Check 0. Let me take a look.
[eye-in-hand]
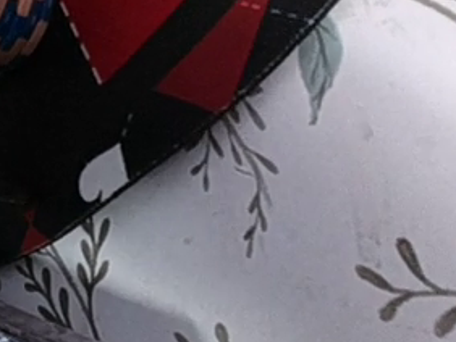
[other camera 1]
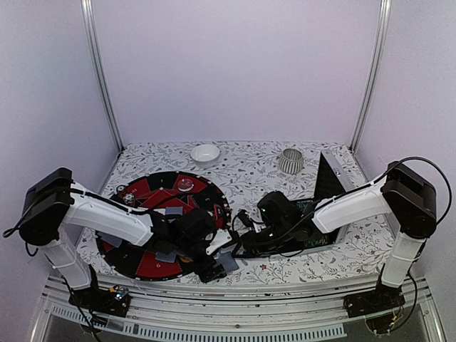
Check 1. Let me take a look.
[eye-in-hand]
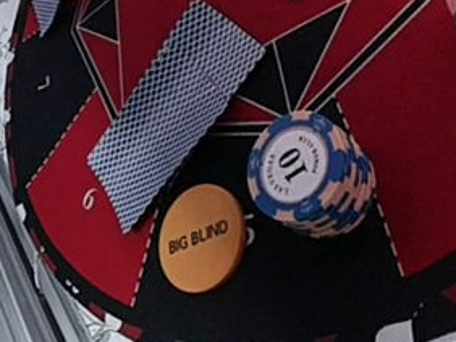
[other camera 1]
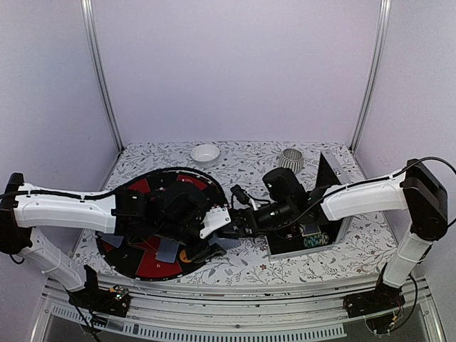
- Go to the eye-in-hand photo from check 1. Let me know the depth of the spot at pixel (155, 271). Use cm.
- 25.8 cm
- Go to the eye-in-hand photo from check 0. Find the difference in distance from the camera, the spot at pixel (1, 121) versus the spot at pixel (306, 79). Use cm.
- 3.8 cm
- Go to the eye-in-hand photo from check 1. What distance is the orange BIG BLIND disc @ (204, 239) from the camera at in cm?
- 24.0 cm
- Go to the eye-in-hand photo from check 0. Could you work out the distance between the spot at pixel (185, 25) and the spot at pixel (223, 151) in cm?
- 2.7 cm
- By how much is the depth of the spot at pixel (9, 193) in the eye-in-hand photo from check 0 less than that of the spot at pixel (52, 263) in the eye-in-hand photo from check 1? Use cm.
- 19.7 cm
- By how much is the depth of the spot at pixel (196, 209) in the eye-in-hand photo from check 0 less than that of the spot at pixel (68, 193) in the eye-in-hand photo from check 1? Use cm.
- 21.5 cm
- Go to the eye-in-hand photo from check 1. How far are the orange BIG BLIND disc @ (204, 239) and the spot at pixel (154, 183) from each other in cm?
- 4.6 cm
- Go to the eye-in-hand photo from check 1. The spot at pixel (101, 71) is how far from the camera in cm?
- 33.3 cm
